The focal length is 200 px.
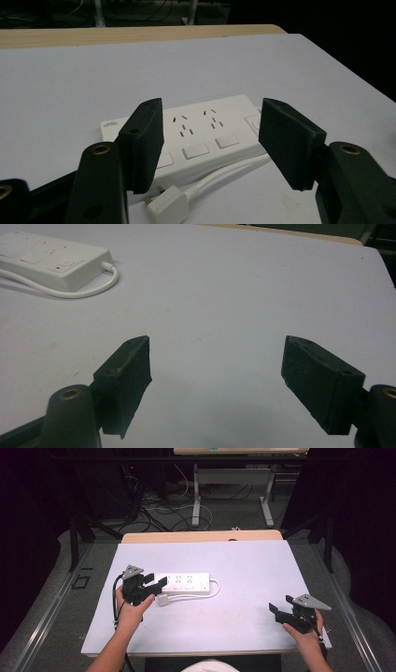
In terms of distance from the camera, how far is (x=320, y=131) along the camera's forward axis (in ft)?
0.248

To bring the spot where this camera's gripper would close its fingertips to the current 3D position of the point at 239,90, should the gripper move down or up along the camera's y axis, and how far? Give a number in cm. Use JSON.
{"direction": "up", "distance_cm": 4.1}

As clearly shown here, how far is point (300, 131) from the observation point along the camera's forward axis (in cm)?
8.0

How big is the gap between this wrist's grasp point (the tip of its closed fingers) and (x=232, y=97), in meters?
0.202

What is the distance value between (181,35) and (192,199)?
0.387m

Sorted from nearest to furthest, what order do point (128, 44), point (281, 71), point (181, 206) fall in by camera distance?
point (181, 206) < point (128, 44) < point (281, 71)

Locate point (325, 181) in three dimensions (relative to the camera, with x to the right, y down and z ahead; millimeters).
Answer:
(45, 25, 71)

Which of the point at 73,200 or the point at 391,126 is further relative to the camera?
the point at 391,126

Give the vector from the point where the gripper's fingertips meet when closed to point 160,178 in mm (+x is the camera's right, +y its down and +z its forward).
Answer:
(-49, 66, 95)

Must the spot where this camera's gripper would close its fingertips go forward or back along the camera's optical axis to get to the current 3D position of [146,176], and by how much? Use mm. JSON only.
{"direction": "back", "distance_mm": 33}

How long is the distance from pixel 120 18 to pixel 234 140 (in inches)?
80.95

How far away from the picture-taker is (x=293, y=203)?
0.787 feet

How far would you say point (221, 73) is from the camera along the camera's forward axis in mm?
383

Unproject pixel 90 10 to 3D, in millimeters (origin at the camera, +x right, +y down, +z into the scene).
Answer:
(-973, -924, 1828)

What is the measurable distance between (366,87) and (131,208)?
1.850 feet

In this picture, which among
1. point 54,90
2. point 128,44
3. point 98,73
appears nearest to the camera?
point 54,90

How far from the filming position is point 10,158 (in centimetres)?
21.1

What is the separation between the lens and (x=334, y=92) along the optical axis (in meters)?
0.429

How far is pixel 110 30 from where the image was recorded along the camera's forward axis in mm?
443

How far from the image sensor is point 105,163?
0.065 metres

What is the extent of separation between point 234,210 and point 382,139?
1.068 feet

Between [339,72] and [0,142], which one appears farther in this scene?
[339,72]

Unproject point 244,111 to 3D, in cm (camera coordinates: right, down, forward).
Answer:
(6.6, -0.1, 29.2)

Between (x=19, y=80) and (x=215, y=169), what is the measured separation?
0.974ft

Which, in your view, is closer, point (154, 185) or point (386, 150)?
point (154, 185)

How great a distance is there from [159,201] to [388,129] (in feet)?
1.469

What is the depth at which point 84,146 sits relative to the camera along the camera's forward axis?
23.6cm
